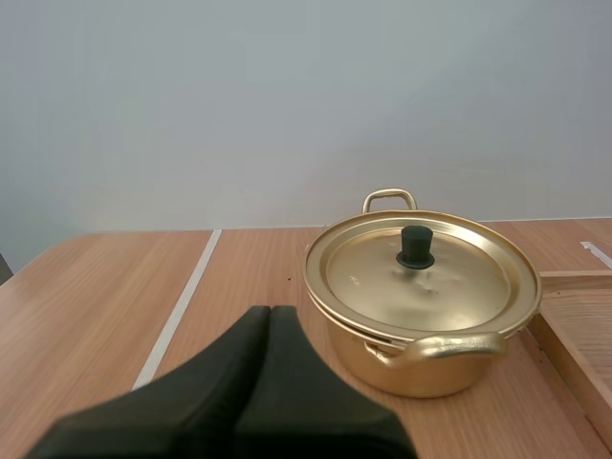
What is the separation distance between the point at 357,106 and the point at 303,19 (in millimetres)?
105

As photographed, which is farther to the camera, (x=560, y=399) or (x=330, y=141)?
(x=330, y=141)

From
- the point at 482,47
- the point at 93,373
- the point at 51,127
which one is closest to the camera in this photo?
the point at 93,373

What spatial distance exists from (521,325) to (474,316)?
2.6cm

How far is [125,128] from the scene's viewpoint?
0.438 meters

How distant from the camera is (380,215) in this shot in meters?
0.345

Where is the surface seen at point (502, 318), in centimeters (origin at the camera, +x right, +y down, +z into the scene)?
(11.5, 5.5, 22.5)

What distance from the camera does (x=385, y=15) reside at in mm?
371

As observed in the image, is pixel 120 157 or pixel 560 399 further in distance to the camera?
pixel 120 157

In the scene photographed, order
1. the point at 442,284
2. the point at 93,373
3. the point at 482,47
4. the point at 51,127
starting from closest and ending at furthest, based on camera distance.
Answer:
the point at 442,284 < the point at 93,373 < the point at 482,47 < the point at 51,127

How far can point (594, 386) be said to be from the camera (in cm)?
23.6

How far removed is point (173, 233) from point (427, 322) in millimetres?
378

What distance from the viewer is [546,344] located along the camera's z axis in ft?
0.945

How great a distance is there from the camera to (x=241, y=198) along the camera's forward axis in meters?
0.483

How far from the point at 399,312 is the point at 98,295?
31.3 centimetres

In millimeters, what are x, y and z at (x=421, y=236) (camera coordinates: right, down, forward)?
(77, 6, 263)

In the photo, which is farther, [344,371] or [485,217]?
[485,217]

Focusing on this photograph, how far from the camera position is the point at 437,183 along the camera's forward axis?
0.465m

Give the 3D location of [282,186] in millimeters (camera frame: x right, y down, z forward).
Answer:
(-38, -53, 474)

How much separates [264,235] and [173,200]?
0.128 m

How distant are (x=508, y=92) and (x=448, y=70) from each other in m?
0.073

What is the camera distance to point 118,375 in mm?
289

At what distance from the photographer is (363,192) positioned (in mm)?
475
